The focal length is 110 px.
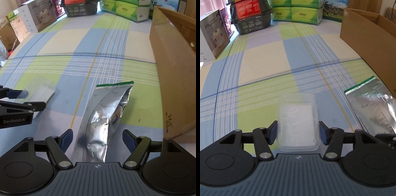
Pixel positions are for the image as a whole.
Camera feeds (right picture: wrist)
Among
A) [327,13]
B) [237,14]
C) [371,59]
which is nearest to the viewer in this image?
[371,59]

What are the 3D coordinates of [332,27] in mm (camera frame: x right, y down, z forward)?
(157, -321, 427)

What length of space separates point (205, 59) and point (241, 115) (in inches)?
13.95

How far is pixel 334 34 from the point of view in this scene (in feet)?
1.285

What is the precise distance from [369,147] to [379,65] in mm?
285

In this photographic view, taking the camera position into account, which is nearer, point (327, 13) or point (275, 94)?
point (275, 94)

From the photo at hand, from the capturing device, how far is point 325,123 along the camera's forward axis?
205 mm

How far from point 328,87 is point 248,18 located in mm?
441

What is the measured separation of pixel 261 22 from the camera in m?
0.406

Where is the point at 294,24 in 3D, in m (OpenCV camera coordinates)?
(-0.016, -0.349, 0.453)

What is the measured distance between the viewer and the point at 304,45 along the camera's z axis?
13.66 inches

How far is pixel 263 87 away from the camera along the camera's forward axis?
0.259 meters

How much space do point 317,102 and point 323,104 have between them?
14 mm

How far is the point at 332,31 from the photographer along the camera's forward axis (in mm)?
406

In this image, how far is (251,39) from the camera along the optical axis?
39.6cm

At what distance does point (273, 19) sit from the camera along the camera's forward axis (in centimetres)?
48.7

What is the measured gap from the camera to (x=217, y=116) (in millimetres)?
219

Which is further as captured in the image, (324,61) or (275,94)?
(324,61)

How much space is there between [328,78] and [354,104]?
9.3cm

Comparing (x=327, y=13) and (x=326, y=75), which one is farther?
(x=327, y=13)

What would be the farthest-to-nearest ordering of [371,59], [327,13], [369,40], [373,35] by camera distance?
[327,13], [371,59], [369,40], [373,35]

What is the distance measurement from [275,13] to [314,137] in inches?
23.53

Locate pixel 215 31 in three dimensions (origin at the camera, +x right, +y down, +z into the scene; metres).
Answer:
(-0.324, -0.259, 0.293)
